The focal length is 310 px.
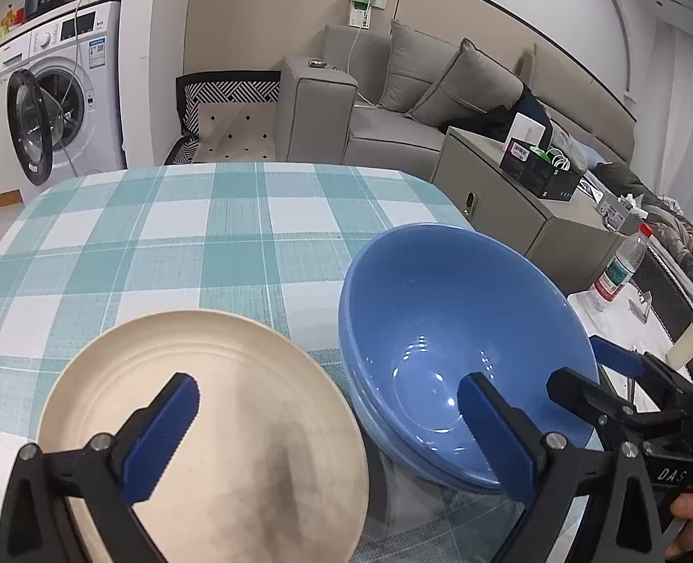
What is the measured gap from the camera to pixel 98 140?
0.807m

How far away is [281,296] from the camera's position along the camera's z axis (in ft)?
0.877

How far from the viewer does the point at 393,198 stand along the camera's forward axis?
44.0 cm

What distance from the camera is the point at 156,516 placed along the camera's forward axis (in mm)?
114

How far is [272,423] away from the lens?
178 millimetres

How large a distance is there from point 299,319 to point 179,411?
0.169m

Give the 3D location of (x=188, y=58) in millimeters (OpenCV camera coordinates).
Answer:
(-776, -1136, 1105)

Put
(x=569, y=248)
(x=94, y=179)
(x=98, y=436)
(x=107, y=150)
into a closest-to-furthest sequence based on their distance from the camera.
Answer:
(x=98, y=436) < (x=94, y=179) < (x=569, y=248) < (x=107, y=150)

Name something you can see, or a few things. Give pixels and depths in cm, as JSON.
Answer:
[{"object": "cream plate", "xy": [211, 434], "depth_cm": 16.4}, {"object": "checked cloth table", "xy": [211, 233], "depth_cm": 30.6}, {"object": "blue bowls", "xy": [457, 353], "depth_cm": 22.2}]

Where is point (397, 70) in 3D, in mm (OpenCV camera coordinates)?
(245, -960, 1156)

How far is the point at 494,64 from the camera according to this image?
0.941 metres

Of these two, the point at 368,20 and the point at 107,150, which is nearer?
the point at 107,150

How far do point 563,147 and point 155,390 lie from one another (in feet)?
5.204

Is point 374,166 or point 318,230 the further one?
point 374,166

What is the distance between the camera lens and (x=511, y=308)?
210 mm

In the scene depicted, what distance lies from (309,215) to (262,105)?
1396 mm

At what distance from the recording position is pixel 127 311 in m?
0.216

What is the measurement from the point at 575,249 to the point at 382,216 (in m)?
0.491
